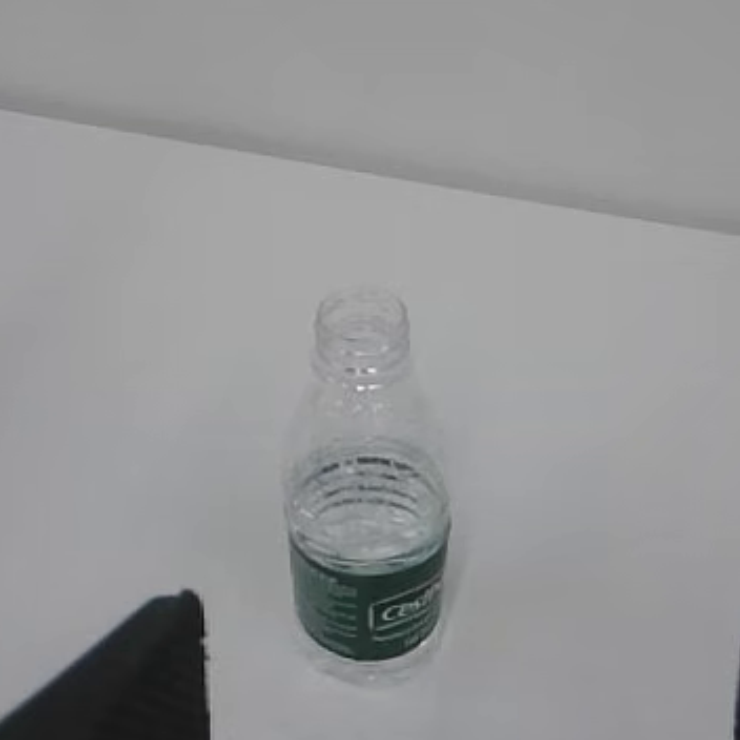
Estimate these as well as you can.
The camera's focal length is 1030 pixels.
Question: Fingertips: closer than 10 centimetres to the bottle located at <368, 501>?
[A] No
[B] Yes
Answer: A

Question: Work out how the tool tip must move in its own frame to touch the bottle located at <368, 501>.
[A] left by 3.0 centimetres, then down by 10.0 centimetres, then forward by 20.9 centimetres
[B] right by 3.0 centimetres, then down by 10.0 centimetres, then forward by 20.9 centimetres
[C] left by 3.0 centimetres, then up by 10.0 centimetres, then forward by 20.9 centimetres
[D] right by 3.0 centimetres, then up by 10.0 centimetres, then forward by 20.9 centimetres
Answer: A

